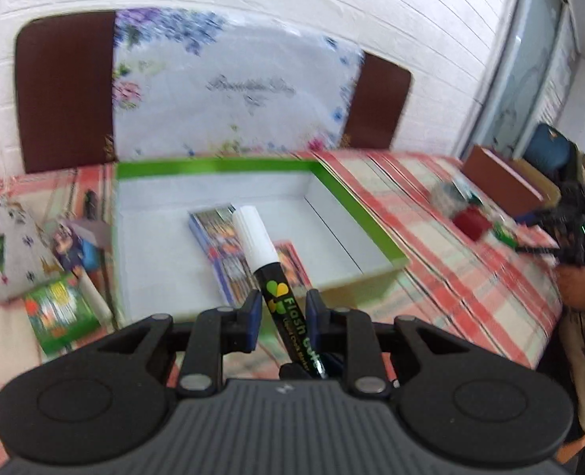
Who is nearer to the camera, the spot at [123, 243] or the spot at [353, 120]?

The spot at [123, 243]

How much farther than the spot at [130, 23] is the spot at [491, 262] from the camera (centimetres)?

18.2 centimetres

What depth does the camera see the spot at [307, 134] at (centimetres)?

60.4 centimetres

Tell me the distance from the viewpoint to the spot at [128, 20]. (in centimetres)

28.7 centimetres

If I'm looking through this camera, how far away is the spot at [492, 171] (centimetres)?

72.2 centimetres

